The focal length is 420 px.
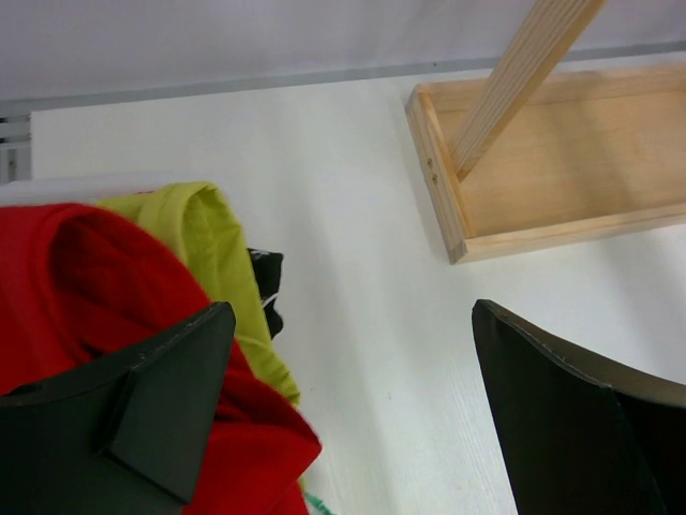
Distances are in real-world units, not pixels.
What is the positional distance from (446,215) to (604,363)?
0.439 meters

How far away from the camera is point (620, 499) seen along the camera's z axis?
70 mm

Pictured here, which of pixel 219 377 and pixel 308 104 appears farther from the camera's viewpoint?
pixel 308 104

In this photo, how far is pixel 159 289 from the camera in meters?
0.212

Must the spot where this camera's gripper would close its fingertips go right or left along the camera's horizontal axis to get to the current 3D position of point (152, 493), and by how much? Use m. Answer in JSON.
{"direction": "left", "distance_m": 0.044}

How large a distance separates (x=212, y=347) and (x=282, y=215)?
395 millimetres

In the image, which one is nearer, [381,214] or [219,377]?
[219,377]

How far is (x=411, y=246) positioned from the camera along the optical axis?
1.719 ft

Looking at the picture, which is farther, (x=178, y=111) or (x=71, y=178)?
(x=178, y=111)

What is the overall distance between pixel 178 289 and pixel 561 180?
0.549m

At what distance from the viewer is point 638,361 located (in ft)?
1.697

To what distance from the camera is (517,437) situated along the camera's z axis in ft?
0.358

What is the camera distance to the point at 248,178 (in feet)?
1.715

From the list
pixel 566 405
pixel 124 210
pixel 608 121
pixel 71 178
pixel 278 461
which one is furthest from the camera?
pixel 608 121

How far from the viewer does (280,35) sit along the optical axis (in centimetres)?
52.8

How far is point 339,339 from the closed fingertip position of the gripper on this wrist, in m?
0.333

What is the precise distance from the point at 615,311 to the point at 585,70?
0.352 m

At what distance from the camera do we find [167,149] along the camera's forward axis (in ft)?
1.704

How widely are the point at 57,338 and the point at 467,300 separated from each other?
0.435 meters

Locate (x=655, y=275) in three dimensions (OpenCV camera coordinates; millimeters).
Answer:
(416, 23, 562)

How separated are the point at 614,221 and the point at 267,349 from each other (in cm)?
46.7

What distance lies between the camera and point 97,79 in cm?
51.9

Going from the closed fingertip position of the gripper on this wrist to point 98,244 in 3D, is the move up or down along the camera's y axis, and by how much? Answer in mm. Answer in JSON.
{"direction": "up", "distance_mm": 26}

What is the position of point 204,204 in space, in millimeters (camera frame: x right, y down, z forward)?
(-96, -36, 279)

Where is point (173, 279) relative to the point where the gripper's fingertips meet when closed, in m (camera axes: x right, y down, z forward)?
(-0.090, -0.008, 0.063)

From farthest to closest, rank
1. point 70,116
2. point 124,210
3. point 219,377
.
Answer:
point 70,116, point 124,210, point 219,377

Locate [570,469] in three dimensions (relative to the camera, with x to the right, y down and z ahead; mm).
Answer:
(44, 42, 82)
